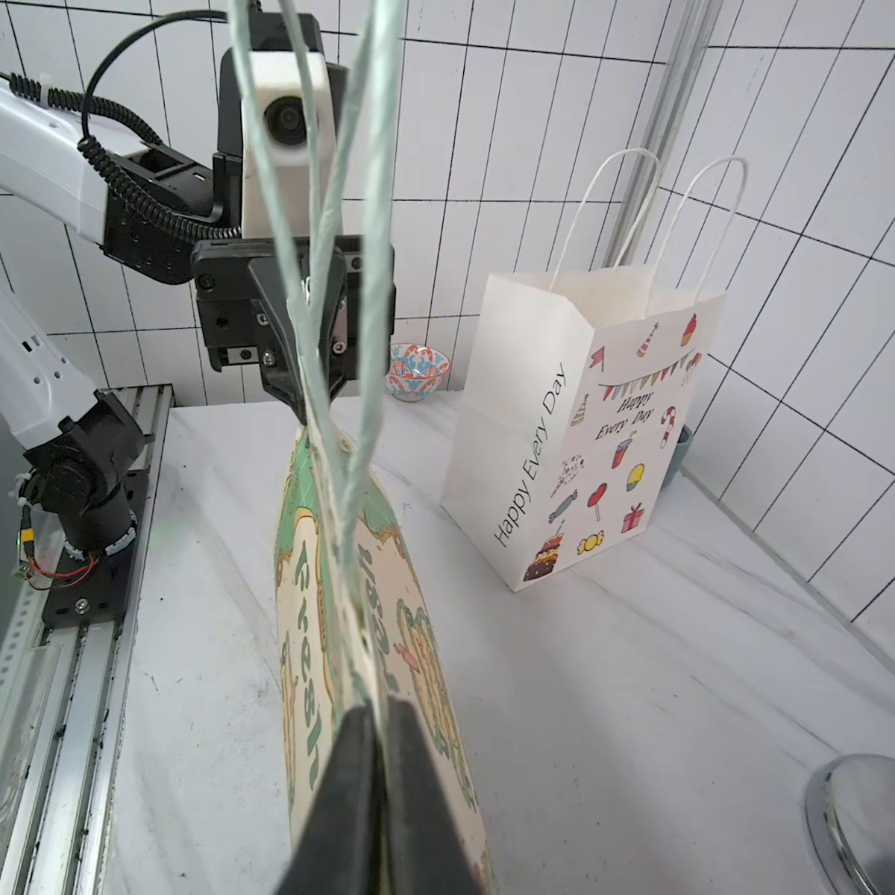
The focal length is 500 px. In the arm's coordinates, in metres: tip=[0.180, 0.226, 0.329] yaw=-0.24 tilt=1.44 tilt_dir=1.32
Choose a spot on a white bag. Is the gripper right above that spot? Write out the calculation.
White bag: pixel (586, 356)
Going straight down, the gripper lands: below the picture
Offset right in the picture ≈ 0.162 m
Offset up in the picture ≈ 0.301 m
Picture right, in the arm's axes = (cos(yaw), sin(yaw)) = (cos(-0.24), sin(-0.24)) = (0.971, -0.238)
Picture up, in the arm's axes = (-sin(yaw), cos(yaw)) = (0.238, 0.971)
Move = offset right × picture right + offset up × picture up = 0.162 × (0.971, -0.238) + 0.301 × (0.238, 0.971) = (0.229, 0.254) m
Goal = tip + move = (0.180, 0.226) + (0.229, 0.254) = (0.409, 0.480) m
Length of the move = √(0.229² + 0.254²) = 0.342 m
Lined up (within 0.02 m)? 0.342 ≥ 0.02, so no
